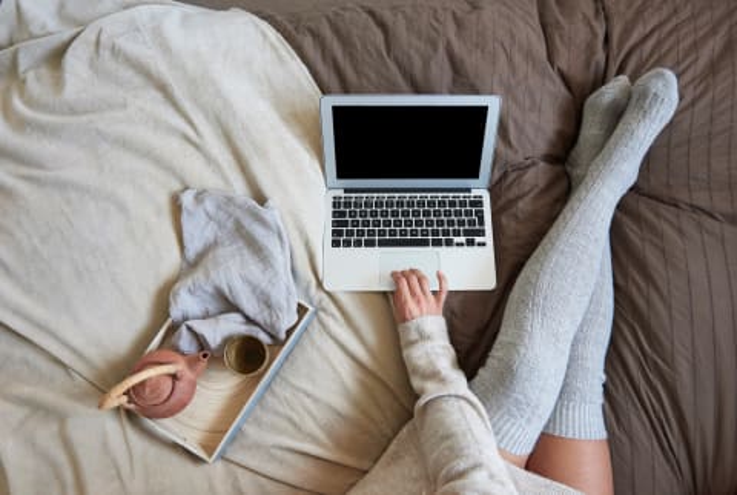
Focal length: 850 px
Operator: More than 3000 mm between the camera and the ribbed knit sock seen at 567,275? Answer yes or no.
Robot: No.
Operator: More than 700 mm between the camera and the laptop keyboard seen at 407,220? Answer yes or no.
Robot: Yes.
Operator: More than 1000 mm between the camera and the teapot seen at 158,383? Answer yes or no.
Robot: Yes.
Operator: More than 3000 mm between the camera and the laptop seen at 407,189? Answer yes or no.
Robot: No.
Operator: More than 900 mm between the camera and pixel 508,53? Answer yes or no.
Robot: Yes.
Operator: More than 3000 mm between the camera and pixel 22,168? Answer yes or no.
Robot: No.
